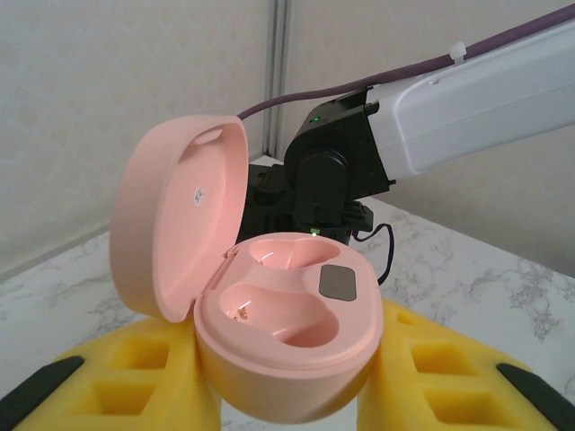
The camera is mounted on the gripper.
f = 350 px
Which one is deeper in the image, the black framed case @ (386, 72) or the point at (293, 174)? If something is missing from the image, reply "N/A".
N/A
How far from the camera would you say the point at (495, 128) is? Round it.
21 cm
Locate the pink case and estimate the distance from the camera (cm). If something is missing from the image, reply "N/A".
(287, 359), 6 cm
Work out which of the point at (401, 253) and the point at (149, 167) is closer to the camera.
the point at (149, 167)
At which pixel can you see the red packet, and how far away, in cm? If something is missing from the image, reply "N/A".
N/A
